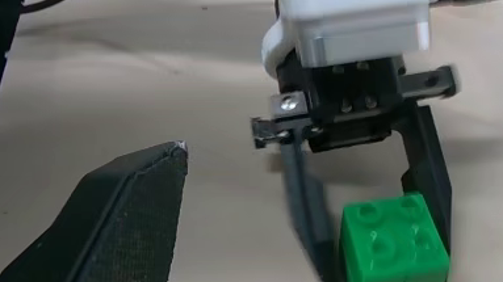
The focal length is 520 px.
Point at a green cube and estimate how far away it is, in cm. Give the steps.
Location: (394, 256)
Edges: (344, 267), (443, 248)
Apparent size = √((443 - 344)² + (267 - 248)²) = 101 px
True size ≈ 3.6 cm
Depth = focal length × true size / apparent size = 520 × 3.6 / 101 = 18.5 cm
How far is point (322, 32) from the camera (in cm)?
17.4
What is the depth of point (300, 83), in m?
0.219
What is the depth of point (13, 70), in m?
0.303
